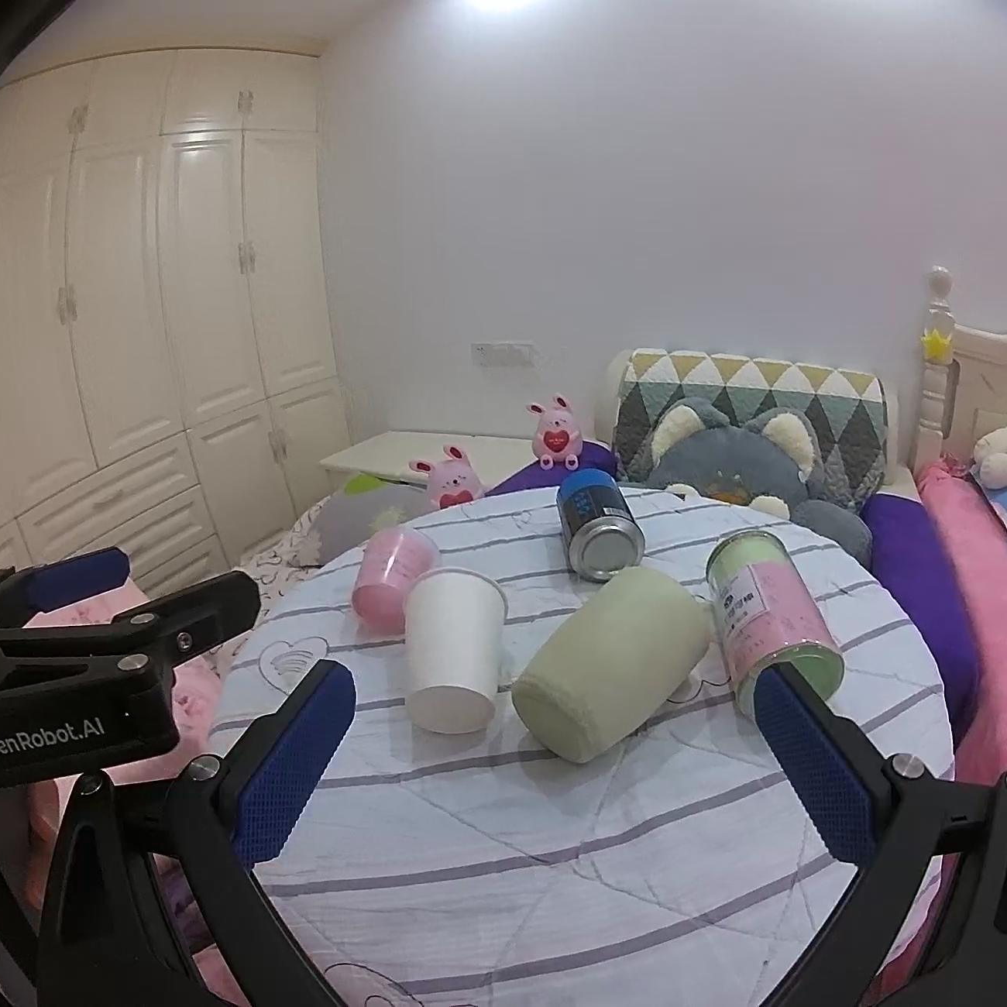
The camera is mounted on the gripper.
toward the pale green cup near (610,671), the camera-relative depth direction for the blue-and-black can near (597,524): closer
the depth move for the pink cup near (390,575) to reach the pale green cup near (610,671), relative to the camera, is closer
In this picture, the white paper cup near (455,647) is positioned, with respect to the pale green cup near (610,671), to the left.
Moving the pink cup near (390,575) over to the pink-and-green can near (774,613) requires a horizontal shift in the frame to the right.
